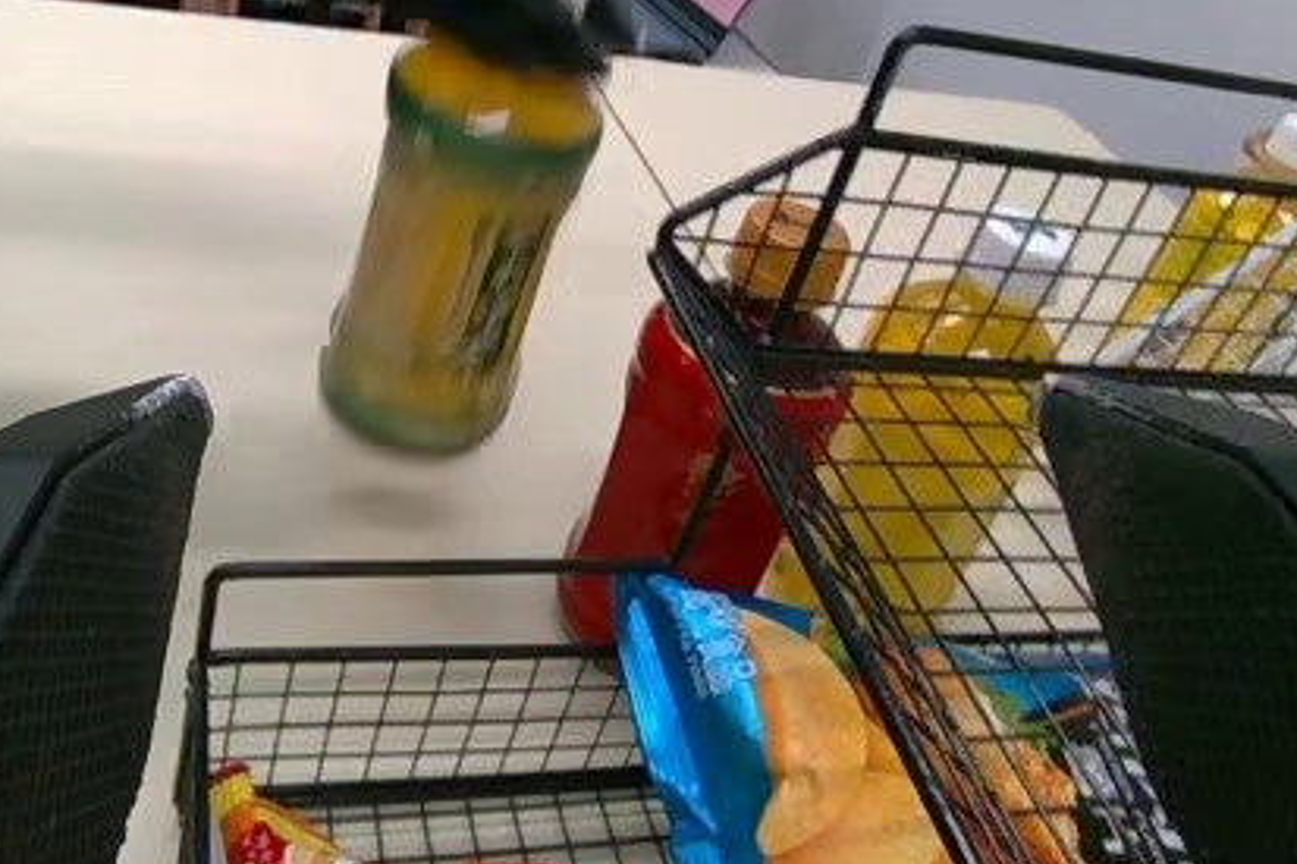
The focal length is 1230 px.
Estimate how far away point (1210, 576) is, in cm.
7.9
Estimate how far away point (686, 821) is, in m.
0.27
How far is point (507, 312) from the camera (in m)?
0.38
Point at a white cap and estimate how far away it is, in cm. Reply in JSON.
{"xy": [1022, 246], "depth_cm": 33.6}
